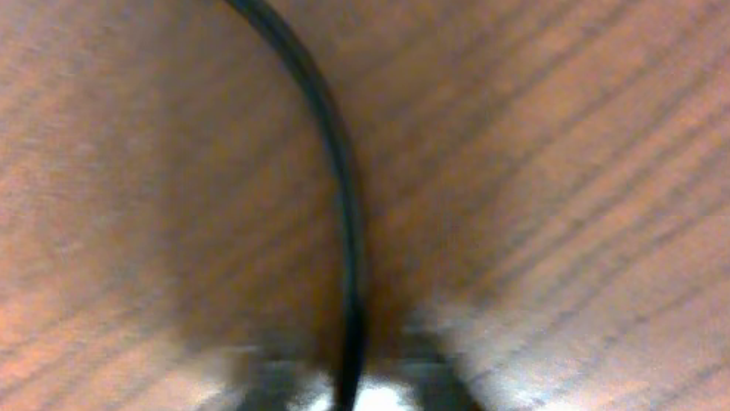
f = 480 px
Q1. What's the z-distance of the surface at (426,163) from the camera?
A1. 3.7 in.

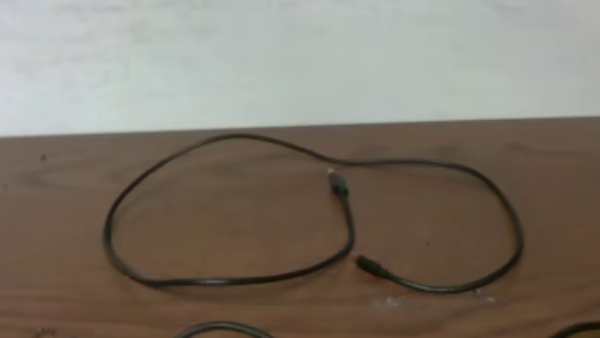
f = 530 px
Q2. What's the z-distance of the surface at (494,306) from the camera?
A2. 13.2 in.

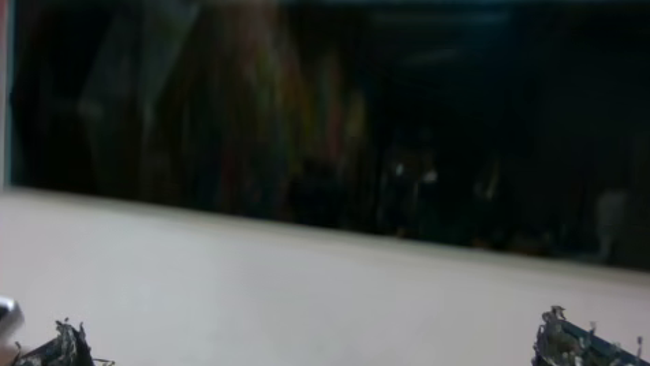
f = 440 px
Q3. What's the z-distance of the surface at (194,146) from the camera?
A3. 36.4 in.

